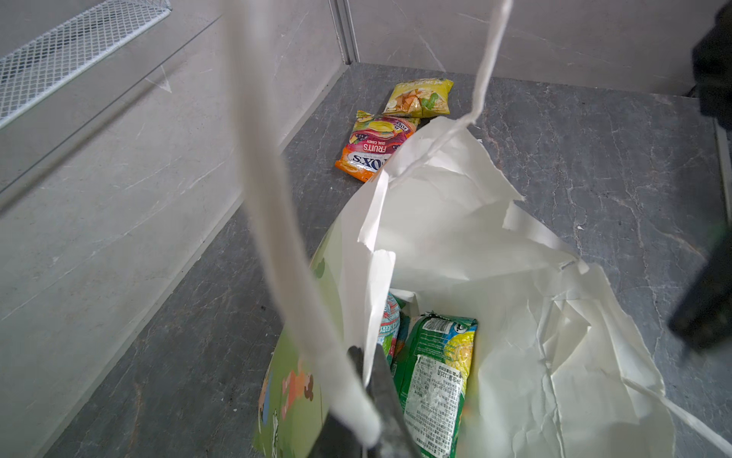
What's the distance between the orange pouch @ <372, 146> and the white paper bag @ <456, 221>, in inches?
12.3
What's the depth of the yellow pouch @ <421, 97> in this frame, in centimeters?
49.2
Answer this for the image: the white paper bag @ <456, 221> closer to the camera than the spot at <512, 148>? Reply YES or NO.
YES
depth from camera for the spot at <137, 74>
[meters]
0.349
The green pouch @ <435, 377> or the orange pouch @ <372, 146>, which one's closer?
green pouch
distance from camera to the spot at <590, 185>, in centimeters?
39.1
